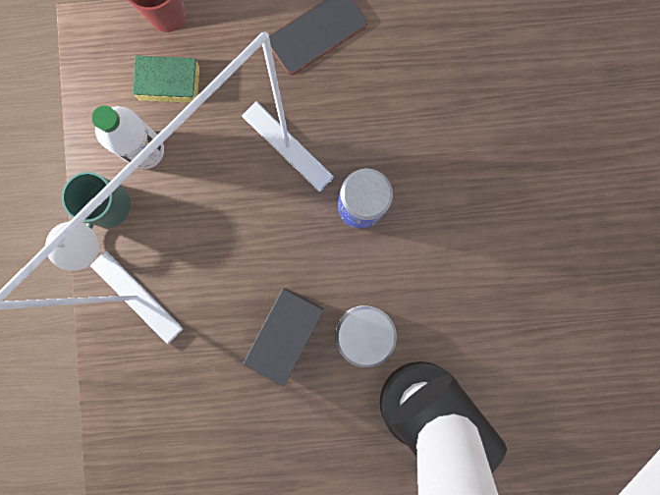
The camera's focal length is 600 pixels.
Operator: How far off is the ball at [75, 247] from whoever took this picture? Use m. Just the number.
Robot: 0.493
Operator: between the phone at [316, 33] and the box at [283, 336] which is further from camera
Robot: phone
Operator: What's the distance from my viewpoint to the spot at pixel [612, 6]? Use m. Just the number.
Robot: 0.906
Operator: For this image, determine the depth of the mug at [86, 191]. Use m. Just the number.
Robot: 0.855
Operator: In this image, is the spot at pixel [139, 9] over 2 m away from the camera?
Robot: no
